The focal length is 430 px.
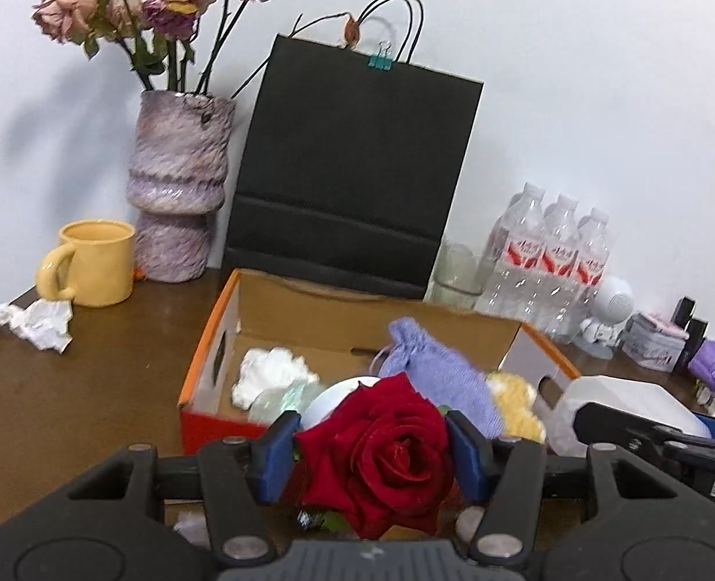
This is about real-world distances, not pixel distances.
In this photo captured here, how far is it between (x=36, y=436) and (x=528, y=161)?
0.682 meters

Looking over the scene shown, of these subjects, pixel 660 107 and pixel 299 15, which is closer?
pixel 299 15

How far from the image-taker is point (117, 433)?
27.2cm

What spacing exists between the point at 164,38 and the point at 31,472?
0.454 meters

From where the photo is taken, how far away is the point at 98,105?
1.773 ft

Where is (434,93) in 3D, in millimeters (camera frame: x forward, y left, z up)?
(463, -87, 230)

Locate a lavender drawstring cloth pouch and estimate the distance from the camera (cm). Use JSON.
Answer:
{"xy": [437, 372], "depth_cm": 35.2}

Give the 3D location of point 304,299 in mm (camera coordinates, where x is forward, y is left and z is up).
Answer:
(442, 54, -9)

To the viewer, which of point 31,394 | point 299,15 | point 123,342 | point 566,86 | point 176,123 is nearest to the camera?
point 31,394

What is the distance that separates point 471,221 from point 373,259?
0.652 ft

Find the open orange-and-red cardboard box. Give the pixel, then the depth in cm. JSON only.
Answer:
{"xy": [208, 358], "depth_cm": 28.2}

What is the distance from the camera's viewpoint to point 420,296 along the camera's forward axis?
0.543 meters

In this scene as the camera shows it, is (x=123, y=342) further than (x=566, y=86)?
No

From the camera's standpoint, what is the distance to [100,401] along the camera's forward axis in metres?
0.297

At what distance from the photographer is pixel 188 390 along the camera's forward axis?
9.07 inches

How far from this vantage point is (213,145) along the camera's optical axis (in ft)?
1.594

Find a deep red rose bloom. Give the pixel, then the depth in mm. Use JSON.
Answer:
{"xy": [379, 461], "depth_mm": 121}

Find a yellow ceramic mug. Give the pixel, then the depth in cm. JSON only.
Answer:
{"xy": [94, 262], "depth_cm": 40.7}

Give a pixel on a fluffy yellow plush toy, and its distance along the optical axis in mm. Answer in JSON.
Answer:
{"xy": [515, 399], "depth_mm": 337}

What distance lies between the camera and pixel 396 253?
0.523 m

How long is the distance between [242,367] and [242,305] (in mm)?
97

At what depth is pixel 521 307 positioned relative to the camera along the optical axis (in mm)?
642
